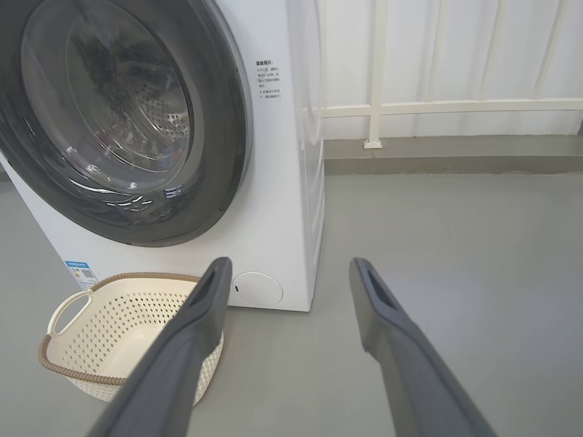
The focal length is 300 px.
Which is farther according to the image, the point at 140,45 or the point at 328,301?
the point at 328,301

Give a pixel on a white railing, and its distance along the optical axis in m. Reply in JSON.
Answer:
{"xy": [439, 107], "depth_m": 1.126}

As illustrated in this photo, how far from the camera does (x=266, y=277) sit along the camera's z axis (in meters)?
0.579

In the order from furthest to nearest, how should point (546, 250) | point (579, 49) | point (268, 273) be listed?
point (579, 49)
point (546, 250)
point (268, 273)

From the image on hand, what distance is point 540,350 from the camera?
52.7 centimetres

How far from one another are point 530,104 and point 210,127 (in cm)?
121.9

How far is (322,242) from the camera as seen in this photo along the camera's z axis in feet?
2.758

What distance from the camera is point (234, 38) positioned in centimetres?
36.4

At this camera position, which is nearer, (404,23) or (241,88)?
(241,88)

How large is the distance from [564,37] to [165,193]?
1330mm

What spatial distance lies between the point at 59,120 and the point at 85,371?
45.0 cm

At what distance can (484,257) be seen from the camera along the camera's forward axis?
74.0 cm

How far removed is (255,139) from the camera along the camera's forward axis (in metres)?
0.430

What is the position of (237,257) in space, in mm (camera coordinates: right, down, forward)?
(-102, 73, 561)

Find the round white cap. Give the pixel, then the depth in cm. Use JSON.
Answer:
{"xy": [257, 289], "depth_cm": 60.1}

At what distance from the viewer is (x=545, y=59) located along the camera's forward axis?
1004 millimetres

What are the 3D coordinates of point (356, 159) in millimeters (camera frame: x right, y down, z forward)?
(245, -222, 1150)

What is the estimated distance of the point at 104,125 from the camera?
500 mm

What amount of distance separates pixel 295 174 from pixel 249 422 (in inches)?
15.49
